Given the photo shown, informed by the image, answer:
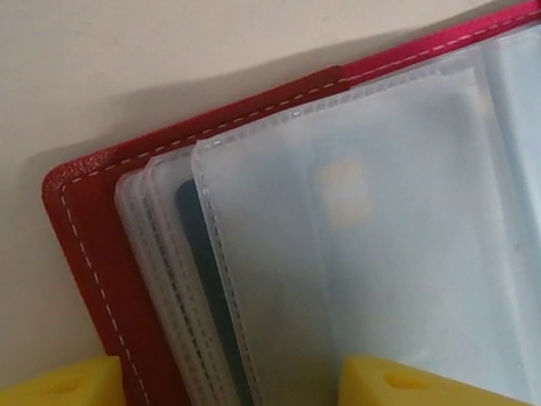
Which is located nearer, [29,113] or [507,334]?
[29,113]

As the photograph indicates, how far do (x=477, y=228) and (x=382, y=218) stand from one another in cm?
2.0

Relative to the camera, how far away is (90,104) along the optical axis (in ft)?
0.30

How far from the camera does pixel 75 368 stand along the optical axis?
83mm

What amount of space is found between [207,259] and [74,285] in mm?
24

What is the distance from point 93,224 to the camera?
9.2 cm

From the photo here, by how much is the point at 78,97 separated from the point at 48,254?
28 mm

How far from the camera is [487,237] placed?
0.358 ft

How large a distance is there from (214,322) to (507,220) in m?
0.06

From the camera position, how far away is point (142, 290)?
95 millimetres

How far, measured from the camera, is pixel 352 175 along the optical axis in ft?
0.33

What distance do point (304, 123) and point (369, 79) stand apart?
0.02 meters

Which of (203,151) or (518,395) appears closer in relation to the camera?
(203,151)

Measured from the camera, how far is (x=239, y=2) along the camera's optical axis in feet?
0.31

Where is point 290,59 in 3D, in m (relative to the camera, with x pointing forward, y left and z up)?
(0.099, -0.004, 0.027)

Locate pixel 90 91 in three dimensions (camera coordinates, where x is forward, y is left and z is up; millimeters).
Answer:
(91, 31, 19)

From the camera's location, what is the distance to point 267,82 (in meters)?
0.10

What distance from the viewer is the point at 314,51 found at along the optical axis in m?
0.10

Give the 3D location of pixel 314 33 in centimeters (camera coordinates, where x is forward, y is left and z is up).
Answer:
(10.0, -0.8, 3.2)

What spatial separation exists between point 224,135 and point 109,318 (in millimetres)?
39
